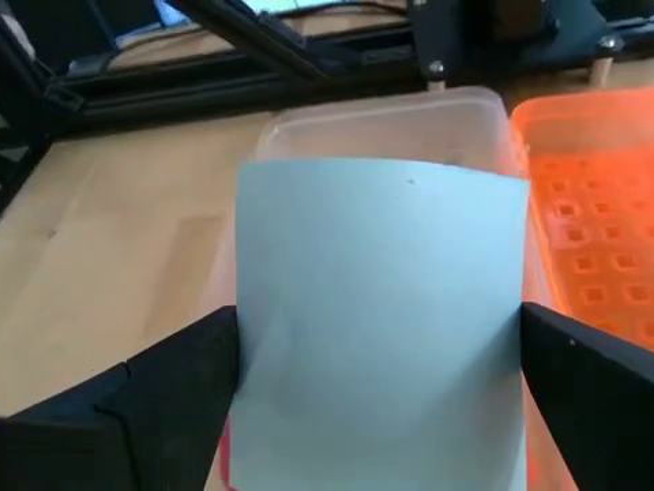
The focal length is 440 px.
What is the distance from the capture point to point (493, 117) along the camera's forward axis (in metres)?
0.226

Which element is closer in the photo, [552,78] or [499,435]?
[499,435]

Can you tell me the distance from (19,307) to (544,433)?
266 mm

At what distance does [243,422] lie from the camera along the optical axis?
9.6cm

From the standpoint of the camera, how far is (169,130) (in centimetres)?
33.9

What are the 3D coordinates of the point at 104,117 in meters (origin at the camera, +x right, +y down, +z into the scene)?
(-0.173, -0.099, 0.346)

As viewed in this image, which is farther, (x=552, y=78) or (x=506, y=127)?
(x=552, y=78)

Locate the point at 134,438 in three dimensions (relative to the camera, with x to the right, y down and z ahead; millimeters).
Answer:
(-27, 27, 61)

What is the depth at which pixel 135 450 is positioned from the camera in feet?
0.201

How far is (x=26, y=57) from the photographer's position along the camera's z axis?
1.070ft

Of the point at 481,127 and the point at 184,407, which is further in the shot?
the point at 481,127

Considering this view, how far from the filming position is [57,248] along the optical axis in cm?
27.4

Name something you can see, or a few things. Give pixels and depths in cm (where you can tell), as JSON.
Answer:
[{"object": "light blue notepad", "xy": [378, 321], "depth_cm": 8.5}, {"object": "clear box", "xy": [469, 116]}]

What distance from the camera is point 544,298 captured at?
18.4cm

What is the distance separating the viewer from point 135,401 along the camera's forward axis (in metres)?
0.063

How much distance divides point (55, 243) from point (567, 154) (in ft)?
1.008

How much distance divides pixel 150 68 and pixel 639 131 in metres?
0.353

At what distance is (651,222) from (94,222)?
0.310 metres
